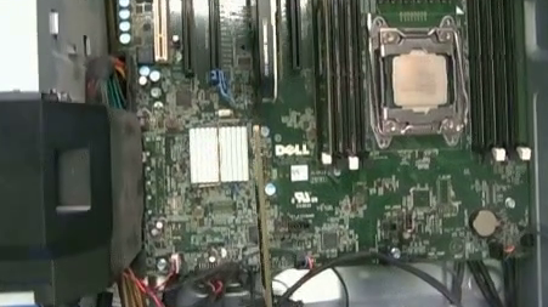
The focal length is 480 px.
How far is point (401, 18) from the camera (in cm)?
37.9
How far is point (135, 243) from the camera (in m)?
0.320
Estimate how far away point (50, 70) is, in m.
0.239
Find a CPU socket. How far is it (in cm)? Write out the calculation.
Position in the image: (417, 64)
Edge pixels: (417, 28), (419, 135)
Size in the image = √((419 - 417)² + (135 - 28)²) = 107 px
Real size ≈ 8.4 cm
Distance from the camera = focal length · real size / size in the image = 480 · 8.4 / 107 = 37.7 cm
